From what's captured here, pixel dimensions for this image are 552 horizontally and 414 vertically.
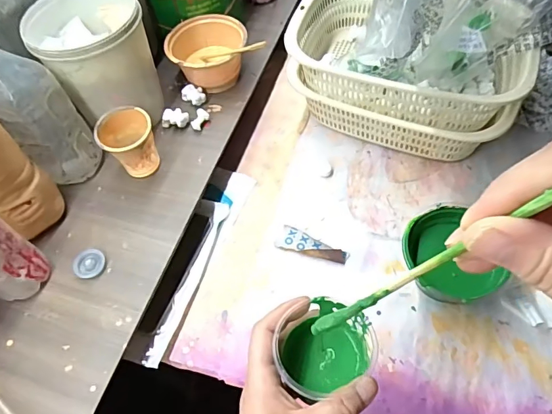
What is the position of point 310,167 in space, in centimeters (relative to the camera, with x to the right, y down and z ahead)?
(4.9, -5.6, 63.0)

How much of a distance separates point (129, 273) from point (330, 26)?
0.45 metres

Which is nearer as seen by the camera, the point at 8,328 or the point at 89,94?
the point at 8,328

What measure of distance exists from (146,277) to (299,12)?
1.302 ft

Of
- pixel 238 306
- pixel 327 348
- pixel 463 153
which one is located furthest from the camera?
pixel 463 153

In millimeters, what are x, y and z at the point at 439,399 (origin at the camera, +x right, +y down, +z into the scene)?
(169, 199, 456)

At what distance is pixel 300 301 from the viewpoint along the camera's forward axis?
0.31 metres

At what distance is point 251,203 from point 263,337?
1.087 feet

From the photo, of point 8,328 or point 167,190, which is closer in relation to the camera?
point 8,328

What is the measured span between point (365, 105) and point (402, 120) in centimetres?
5.1

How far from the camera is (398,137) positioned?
59.8 centimetres

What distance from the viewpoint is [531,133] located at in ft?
2.09

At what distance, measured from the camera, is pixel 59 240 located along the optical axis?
537mm

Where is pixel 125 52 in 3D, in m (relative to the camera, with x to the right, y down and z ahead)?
(-0.175, -0.181, 0.521)

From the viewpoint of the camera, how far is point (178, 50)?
0.64 meters

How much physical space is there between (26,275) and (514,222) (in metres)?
0.49

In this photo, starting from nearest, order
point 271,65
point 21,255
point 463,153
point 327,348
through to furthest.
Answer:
1. point 327,348
2. point 21,255
3. point 463,153
4. point 271,65

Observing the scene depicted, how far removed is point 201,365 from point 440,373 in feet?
0.86

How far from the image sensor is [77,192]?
1.886 feet

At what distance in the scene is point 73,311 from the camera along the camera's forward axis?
0.49 metres

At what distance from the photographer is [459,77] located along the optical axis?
576 millimetres

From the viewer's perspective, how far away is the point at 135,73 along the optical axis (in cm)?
55.1

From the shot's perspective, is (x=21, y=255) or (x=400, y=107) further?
(x=400, y=107)
